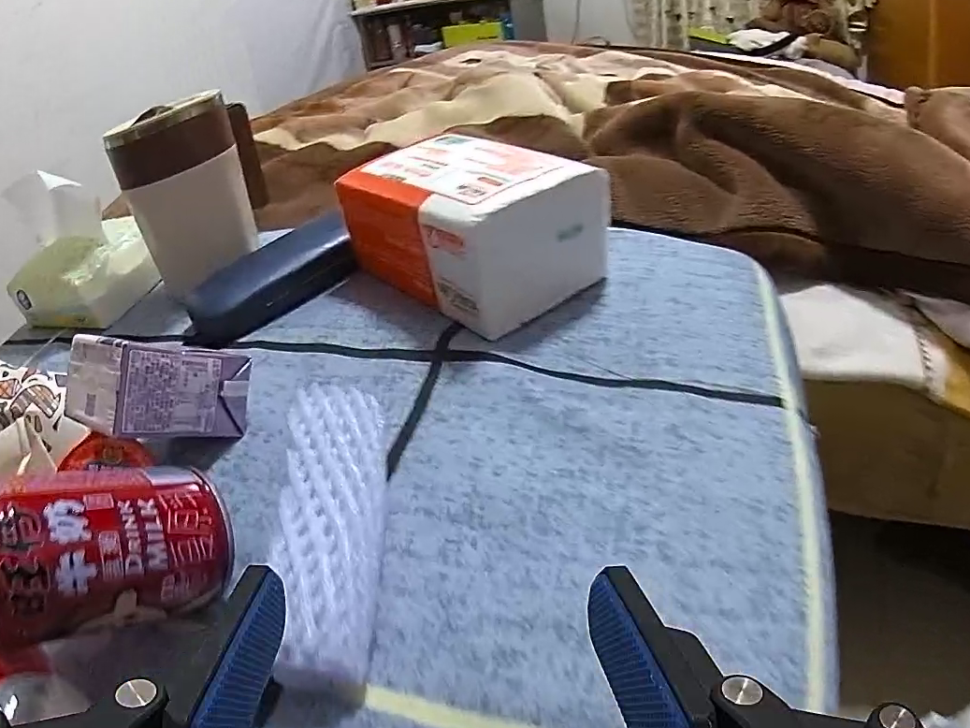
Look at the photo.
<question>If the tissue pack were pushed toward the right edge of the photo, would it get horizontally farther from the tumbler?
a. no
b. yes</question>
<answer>b</answer>
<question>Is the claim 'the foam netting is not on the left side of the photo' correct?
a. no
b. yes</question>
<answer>a</answer>
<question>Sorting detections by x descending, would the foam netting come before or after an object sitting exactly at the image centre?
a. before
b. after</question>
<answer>b</answer>
